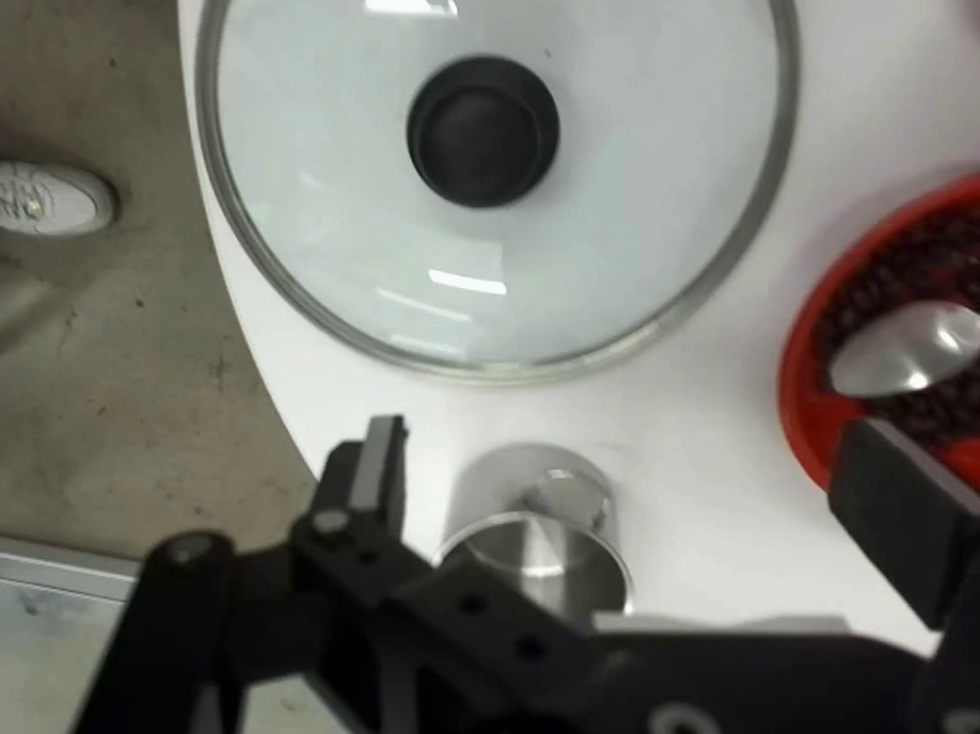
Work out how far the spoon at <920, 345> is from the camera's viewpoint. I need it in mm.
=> I'd estimate 336 mm.
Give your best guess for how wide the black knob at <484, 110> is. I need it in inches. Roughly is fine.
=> Something like 2 in.
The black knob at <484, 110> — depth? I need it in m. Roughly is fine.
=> It's about 0.30 m away.
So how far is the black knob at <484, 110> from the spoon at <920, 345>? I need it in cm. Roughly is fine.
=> Approximately 21 cm.
